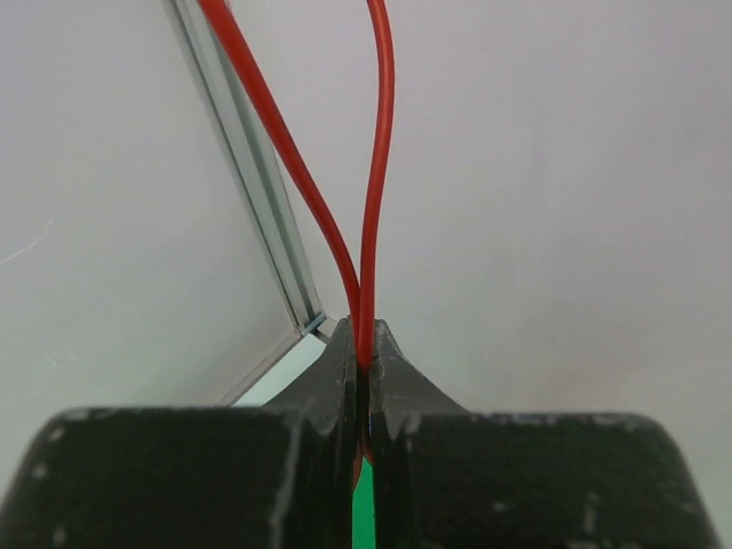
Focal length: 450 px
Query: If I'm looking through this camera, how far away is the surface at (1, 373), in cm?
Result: Maybe 30.8 centimeters.
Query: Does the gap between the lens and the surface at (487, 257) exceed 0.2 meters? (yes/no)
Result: Yes.
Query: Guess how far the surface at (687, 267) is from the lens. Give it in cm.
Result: It's 19.1 centimeters away.
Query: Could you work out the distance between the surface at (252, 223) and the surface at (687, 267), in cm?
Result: 34.5 centimeters
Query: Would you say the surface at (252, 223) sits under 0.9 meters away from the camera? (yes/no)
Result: Yes.
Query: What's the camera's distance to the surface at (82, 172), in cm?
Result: 29.1 centimeters from the camera.
